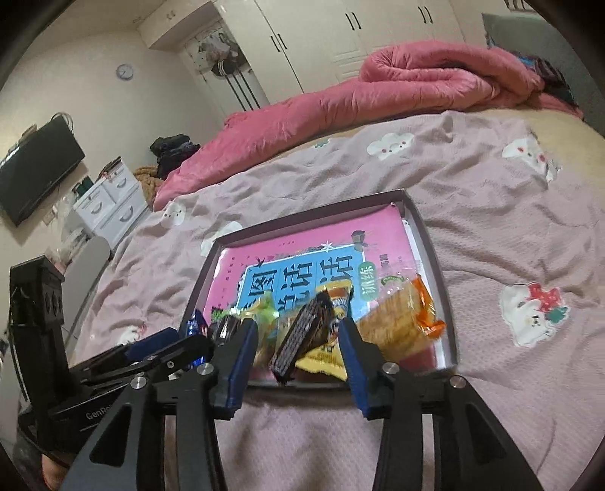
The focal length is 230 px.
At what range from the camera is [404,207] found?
27.2 centimetres

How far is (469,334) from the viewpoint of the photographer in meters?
0.158

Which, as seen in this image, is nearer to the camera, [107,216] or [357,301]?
[357,301]

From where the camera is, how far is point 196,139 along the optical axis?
2.364 metres

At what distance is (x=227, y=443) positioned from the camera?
0.582 ft

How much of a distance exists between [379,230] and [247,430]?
27.3cm

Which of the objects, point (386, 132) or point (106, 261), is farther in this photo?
point (106, 261)

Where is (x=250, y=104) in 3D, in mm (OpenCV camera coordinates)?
(-692, -2233, 2635)

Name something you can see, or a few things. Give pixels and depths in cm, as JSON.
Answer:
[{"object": "tilted chocolate bar", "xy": [302, 332], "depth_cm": 17.0}]

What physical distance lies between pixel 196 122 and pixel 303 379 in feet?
10.540

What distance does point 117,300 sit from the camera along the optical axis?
1.375 ft

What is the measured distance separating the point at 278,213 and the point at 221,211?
0.135 metres

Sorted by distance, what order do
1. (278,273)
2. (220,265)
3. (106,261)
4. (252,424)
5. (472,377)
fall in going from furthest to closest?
(106,261), (220,265), (278,273), (252,424), (472,377)

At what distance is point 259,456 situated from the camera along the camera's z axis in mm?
160

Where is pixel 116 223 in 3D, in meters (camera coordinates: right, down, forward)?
(-1.194, -0.266, 1.153)

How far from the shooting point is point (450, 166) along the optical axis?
27.1 cm

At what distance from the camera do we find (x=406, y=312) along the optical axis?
139 mm

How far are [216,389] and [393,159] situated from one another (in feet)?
1.274
